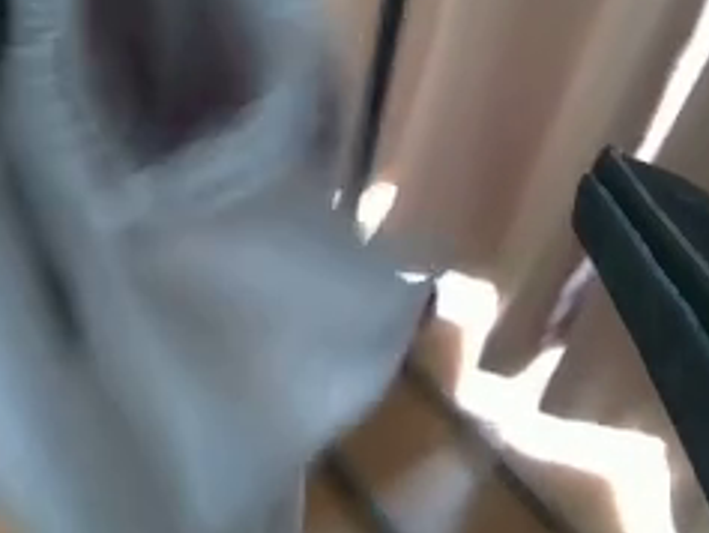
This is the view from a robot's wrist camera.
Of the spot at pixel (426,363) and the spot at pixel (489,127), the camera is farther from the spot at pixel (426,363).
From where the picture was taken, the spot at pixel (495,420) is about one hundred nineteen centimetres away.
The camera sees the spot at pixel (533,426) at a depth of one hundred eighteen centimetres.
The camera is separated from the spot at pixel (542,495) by one hundred fourteen centimetres.
